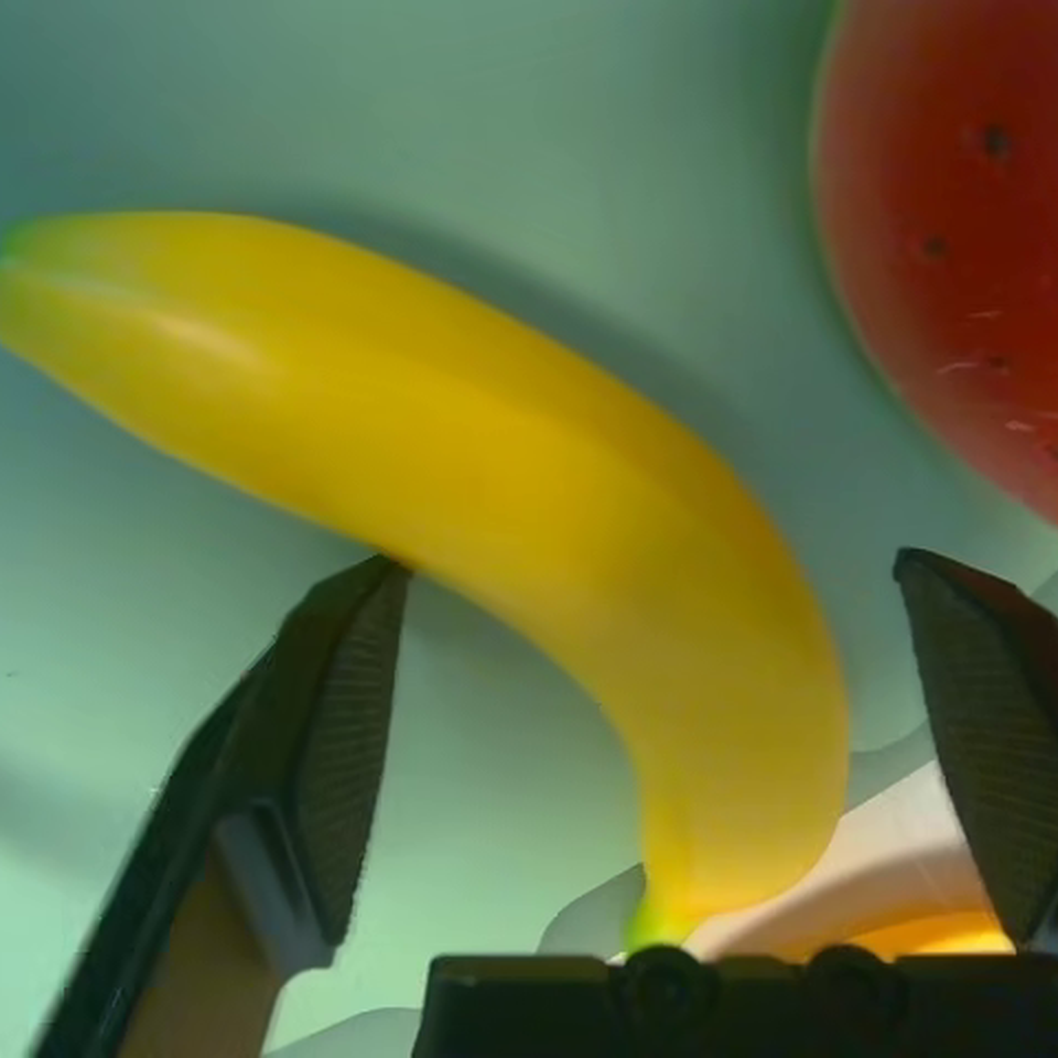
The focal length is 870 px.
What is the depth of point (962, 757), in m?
0.10
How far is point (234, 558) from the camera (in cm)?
12.8
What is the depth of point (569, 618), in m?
0.12
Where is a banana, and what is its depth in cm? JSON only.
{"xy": [530, 532], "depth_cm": 11.7}
